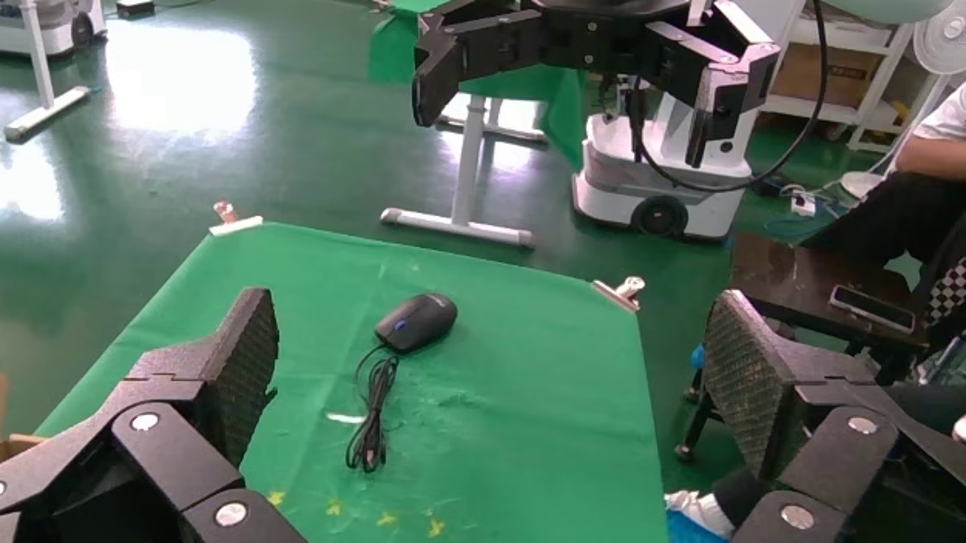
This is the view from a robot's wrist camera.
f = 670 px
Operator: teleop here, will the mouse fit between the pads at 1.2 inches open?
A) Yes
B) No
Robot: B)
